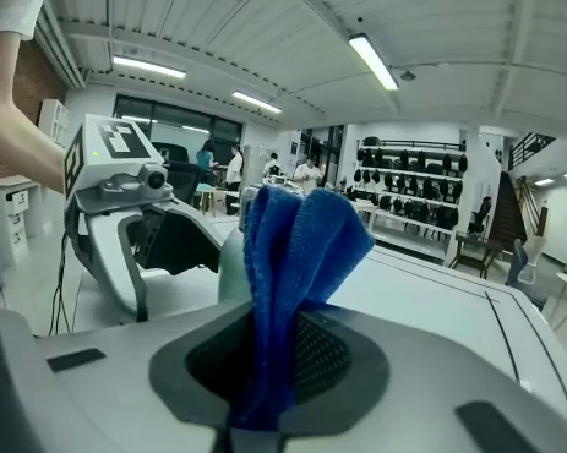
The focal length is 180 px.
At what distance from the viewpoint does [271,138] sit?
187.67 inches

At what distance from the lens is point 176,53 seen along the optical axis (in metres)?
1.761

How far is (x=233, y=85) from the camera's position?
3.054 meters

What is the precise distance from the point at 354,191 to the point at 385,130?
4.405 metres

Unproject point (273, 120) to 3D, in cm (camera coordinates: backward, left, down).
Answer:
(-465.8, 26.4, -296.8)

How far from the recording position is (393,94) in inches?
99.38

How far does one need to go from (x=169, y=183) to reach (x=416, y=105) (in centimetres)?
416.3

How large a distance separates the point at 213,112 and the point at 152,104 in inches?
59.97

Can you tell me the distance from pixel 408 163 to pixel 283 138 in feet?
11.194

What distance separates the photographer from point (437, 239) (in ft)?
10.491

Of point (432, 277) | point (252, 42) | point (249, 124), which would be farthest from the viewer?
point (249, 124)

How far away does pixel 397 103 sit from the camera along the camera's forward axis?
2762 mm

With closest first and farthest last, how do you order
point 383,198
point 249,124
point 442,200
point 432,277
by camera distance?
1. point 432,277
2. point 442,200
3. point 383,198
4. point 249,124

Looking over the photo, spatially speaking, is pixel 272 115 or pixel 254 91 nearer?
pixel 254 91

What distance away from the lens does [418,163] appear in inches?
101.17

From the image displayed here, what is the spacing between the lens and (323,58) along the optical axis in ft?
6.551

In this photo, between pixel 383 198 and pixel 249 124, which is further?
pixel 249 124

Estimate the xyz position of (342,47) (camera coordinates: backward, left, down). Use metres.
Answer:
(-1.682, -0.784, -2.281)

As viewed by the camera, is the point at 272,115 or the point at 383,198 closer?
the point at 383,198

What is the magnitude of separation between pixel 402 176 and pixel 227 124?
4.413 meters

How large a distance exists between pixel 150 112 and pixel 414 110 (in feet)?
18.922

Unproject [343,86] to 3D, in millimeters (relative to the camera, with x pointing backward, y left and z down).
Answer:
(-2682, -1103, -2490)

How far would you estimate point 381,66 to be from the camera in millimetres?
1533
